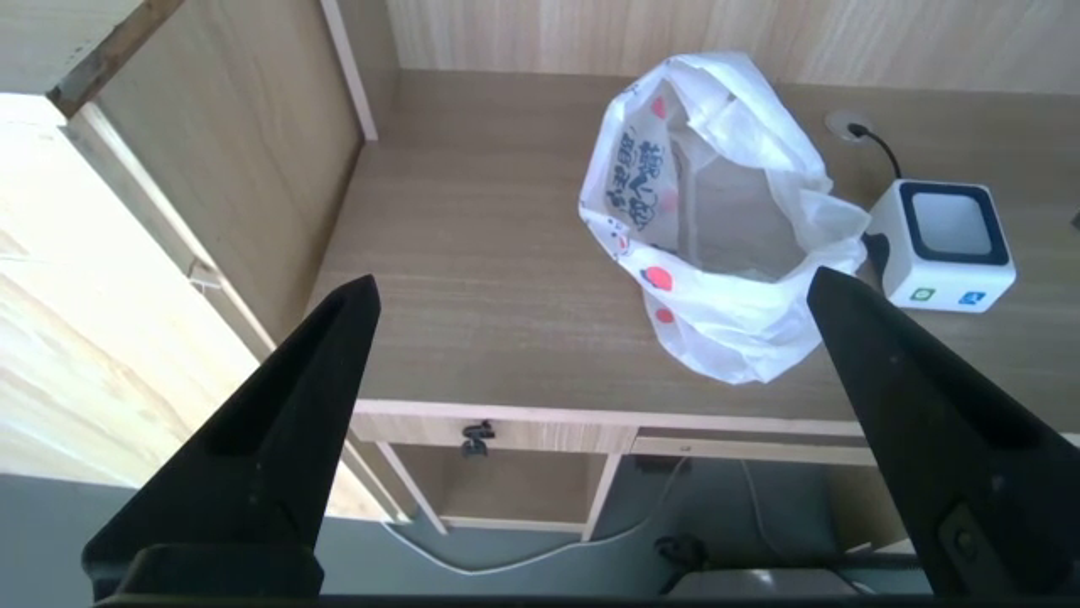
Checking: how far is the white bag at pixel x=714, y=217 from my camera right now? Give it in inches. It's about 23.3 inches away.
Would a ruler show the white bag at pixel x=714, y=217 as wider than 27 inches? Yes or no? No.
